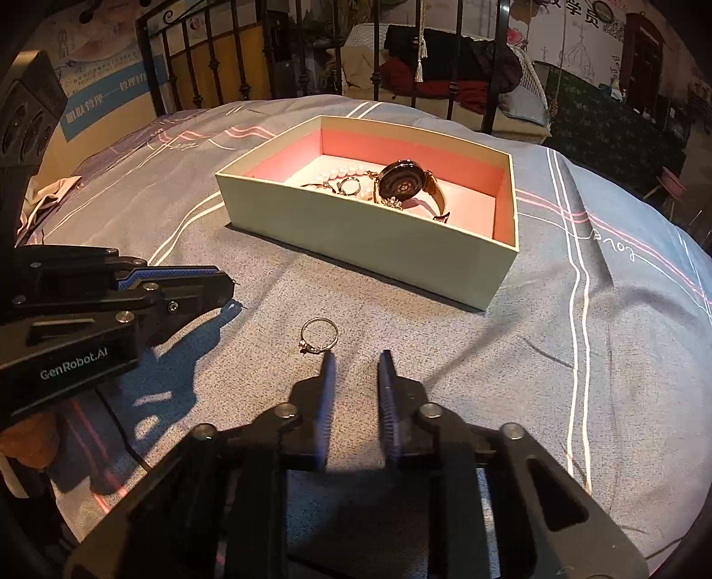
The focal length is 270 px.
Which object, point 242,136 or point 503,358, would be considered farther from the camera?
point 242,136

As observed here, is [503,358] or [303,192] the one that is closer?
[503,358]

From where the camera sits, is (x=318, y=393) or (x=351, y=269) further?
(x=351, y=269)

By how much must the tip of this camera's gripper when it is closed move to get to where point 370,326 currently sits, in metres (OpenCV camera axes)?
(0.007, -0.017, 0.012)

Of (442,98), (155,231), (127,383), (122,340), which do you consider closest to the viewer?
(122,340)

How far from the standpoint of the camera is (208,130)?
369 millimetres

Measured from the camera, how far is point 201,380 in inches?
4.61

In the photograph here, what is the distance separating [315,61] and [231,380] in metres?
2.37

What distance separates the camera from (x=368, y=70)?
111.6 centimetres

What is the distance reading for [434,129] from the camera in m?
0.32

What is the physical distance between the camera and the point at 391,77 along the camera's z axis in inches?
40.60

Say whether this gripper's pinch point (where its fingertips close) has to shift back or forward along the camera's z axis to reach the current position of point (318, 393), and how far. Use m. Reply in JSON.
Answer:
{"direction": "back", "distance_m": 0.041}

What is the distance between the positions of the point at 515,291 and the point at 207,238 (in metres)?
0.22

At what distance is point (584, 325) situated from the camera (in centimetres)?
13.6

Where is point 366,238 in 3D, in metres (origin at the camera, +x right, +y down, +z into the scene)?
(0.006, -0.027, 0.149)

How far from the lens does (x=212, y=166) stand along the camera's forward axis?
264 millimetres

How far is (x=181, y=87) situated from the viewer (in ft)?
2.27

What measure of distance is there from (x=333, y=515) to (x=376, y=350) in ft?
0.26

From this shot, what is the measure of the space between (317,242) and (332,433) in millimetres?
112

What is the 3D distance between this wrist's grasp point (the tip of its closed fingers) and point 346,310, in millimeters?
32

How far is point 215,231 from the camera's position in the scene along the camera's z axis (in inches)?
7.59

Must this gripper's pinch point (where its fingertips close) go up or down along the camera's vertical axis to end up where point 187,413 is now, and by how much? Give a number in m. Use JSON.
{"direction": "down", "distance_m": 0.024}

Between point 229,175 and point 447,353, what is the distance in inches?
6.85

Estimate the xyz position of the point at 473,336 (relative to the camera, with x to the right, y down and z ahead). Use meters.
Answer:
(0.063, 0.026, 0.135)

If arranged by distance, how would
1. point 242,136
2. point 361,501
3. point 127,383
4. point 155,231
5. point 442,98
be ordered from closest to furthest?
point 361,501 → point 127,383 → point 155,231 → point 242,136 → point 442,98

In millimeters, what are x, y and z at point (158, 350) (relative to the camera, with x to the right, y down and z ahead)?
(-112, 36, 125)
